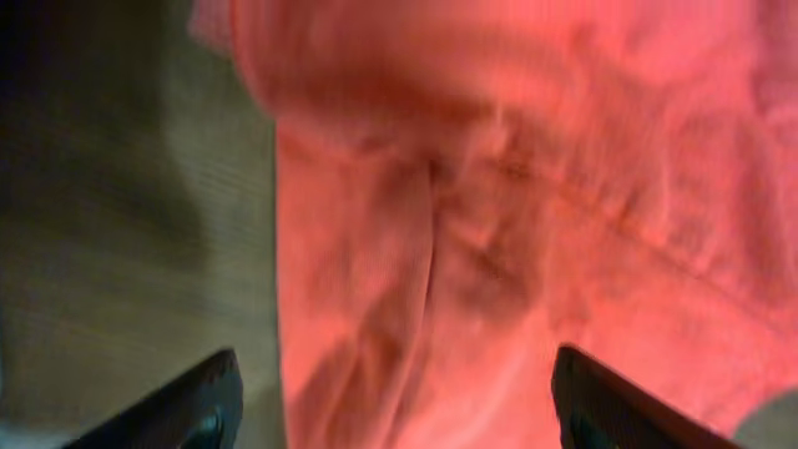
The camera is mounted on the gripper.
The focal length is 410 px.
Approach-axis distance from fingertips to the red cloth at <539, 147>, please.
approx. 5.2 centimetres
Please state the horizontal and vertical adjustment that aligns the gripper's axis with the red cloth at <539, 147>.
4.4 centimetres right and 3.9 centimetres up
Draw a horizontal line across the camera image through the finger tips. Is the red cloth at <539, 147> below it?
no
